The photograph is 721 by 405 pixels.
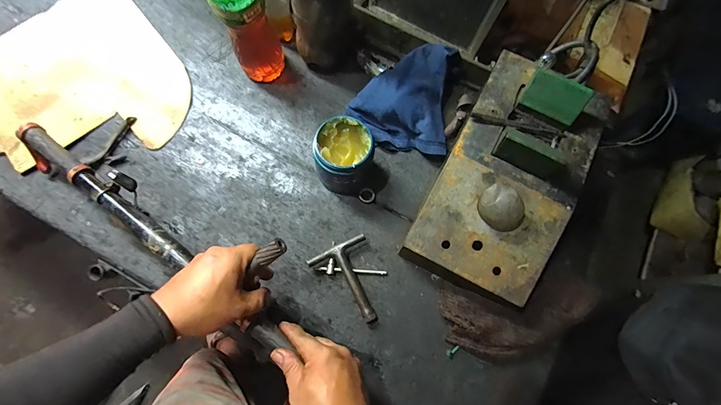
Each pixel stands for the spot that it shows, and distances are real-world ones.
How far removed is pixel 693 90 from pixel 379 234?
147.9cm

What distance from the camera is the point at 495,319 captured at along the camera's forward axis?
1.683ft

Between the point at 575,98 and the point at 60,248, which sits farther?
the point at 60,248

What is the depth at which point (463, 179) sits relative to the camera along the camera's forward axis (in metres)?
0.486

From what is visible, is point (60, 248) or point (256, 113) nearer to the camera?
point (256, 113)

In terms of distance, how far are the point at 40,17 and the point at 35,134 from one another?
0.300 m

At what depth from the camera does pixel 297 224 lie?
573 millimetres

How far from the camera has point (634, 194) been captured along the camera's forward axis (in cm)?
153.8

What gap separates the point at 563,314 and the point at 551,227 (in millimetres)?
130

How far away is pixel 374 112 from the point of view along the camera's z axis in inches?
22.82

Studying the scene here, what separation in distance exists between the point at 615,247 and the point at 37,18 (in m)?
2.035

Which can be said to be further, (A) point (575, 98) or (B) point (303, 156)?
(B) point (303, 156)

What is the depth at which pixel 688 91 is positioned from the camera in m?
1.306

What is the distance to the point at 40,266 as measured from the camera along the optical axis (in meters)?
1.332

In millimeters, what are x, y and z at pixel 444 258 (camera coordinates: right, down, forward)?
(117, 77, 482)

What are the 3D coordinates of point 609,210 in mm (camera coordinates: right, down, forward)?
(1160, 37, 1613)

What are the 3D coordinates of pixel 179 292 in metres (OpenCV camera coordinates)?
(-0.196, 0.097, 0.376)

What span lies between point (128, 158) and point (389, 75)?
0.469 m

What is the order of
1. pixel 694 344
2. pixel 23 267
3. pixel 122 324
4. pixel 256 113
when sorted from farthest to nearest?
pixel 23 267 → pixel 256 113 → pixel 694 344 → pixel 122 324

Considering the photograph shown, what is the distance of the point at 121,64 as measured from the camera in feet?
2.074

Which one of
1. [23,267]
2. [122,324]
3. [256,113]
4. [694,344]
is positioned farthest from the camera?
[23,267]

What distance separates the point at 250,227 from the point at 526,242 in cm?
42.2

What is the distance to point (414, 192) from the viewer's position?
596mm
